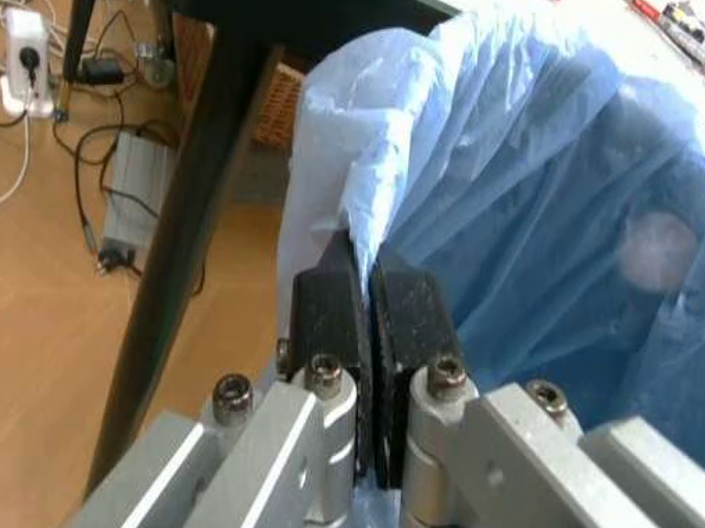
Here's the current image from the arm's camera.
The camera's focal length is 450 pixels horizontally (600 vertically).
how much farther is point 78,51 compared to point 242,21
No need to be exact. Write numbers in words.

Seventy-one centimetres

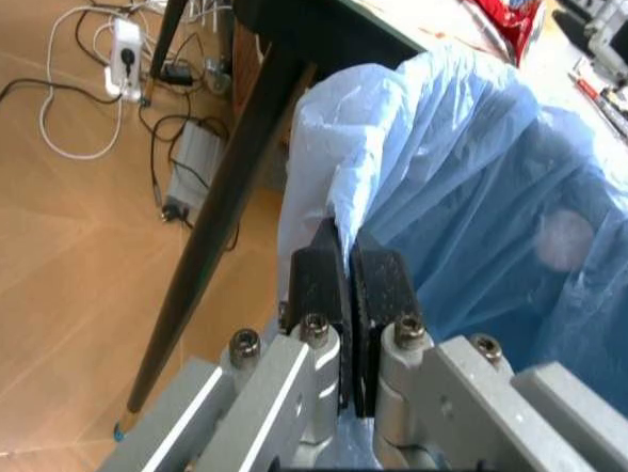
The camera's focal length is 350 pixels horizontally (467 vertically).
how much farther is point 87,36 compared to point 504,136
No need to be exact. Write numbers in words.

Ninety-one centimetres

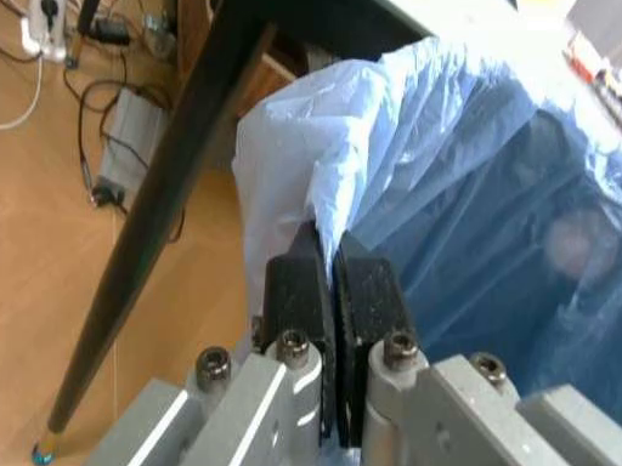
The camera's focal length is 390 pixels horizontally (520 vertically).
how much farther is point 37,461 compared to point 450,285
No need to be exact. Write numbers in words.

Forty-one centimetres

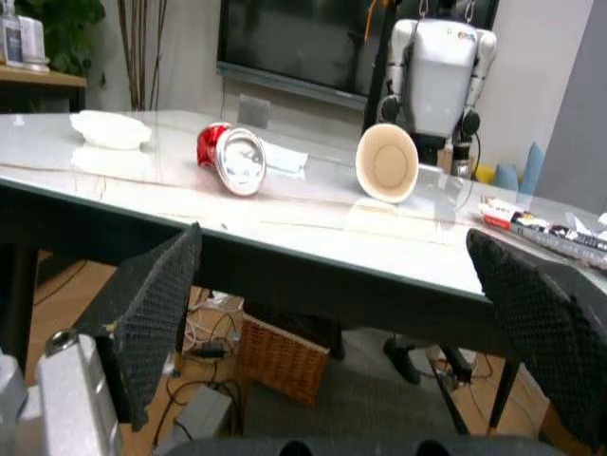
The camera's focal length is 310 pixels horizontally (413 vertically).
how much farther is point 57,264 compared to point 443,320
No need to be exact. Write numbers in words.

One hundred twenty-seven centimetres

